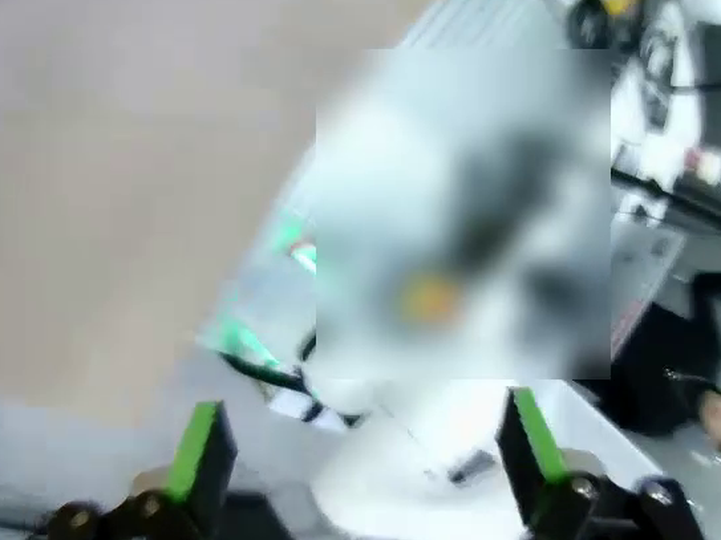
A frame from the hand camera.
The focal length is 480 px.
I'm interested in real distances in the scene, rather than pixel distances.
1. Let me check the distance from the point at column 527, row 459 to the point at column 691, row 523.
It's about 4.7 centimeters.
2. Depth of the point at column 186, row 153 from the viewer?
42.7 centimeters or so.
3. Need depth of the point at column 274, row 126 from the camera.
Around 46.7 centimeters.
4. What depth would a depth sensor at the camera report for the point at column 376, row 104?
Roughly 69.6 centimeters from the viewpoint.
